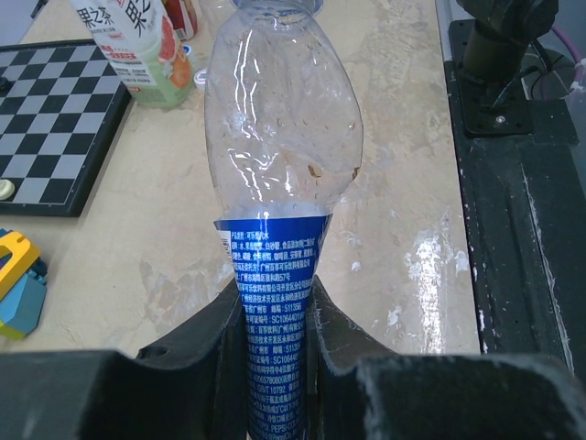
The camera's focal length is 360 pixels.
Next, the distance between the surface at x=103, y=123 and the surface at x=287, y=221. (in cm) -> That's roughly 46.4 centimeters.
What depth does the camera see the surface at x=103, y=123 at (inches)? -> Looks like 18.3 inches.
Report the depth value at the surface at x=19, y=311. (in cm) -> Its depth is about 34.3 centimeters.
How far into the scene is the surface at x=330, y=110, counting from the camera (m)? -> Around 0.111 meters.
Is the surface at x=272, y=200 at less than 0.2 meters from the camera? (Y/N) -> Y
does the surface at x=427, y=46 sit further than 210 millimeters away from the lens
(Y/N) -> Y
